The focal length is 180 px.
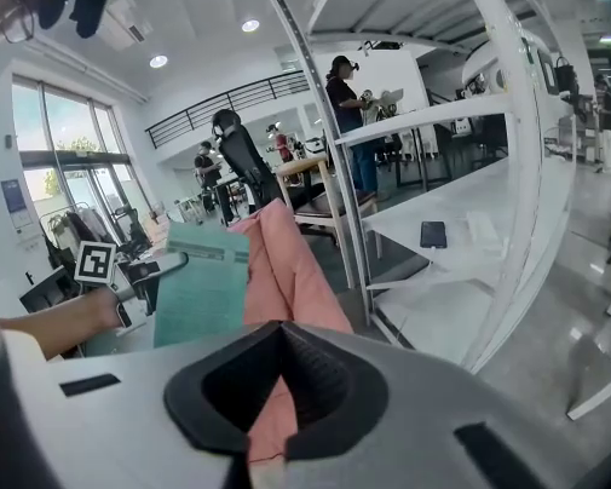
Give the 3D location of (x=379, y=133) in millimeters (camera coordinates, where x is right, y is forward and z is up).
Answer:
(198, 414, 280)

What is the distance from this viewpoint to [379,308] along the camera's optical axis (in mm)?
957

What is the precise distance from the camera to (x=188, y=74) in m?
3.624

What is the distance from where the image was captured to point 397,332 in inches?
32.83

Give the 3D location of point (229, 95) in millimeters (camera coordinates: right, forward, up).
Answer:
(-2328, 4430, 4808)

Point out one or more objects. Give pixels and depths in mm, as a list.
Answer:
- dark phone [434,236]: 520 mm

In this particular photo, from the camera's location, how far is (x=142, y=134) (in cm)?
377.0

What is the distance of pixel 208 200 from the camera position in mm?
3151

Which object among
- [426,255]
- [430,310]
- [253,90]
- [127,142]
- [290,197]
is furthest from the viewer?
[253,90]

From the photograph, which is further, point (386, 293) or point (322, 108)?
point (386, 293)

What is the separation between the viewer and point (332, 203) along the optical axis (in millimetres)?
774

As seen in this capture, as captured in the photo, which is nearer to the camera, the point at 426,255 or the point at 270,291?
the point at 426,255

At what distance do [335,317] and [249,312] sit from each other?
375 mm

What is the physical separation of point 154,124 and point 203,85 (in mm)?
2113

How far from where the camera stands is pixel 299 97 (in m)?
5.031

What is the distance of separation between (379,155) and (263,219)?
356.9 centimetres

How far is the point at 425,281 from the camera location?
1.588 ft

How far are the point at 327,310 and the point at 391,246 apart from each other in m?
0.876
